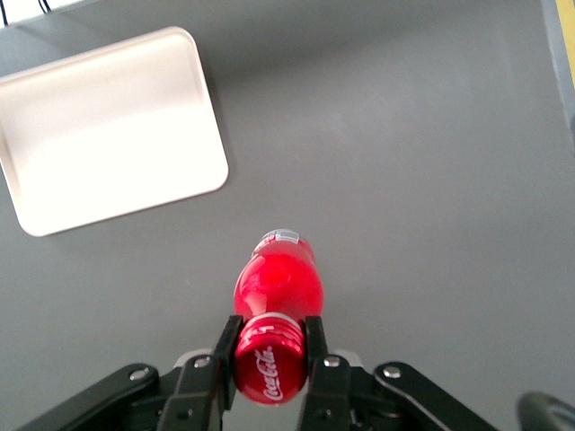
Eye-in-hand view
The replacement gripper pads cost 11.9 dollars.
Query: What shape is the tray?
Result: It is a rectangle with rounded corners.
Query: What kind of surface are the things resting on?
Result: They are resting on a plain, smooth grey surface.
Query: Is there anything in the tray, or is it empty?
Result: The tray is empty.
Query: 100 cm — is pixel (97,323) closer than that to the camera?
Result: Yes
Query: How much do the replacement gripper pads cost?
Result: They cost 11.9 dollars.
